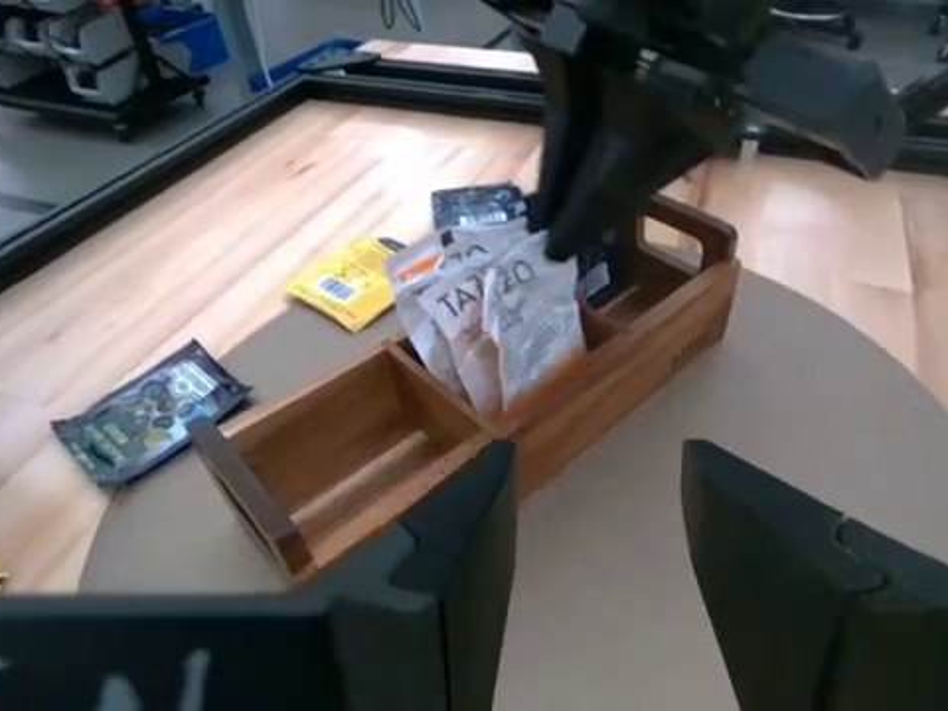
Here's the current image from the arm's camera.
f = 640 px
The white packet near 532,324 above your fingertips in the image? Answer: yes
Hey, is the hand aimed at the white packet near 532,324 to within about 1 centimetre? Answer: no
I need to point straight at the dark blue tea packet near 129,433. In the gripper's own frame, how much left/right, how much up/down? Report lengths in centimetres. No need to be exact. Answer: 20 centimetres to the left and 8 centimetres down
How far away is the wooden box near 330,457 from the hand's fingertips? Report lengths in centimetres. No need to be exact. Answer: 19 centimetres
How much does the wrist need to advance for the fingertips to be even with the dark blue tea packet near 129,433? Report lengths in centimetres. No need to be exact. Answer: 17 centimetres
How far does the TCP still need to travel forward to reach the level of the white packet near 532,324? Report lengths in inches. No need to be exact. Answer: 6 inches
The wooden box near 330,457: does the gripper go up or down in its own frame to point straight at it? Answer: down
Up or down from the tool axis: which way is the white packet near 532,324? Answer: down
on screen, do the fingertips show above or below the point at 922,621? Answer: above
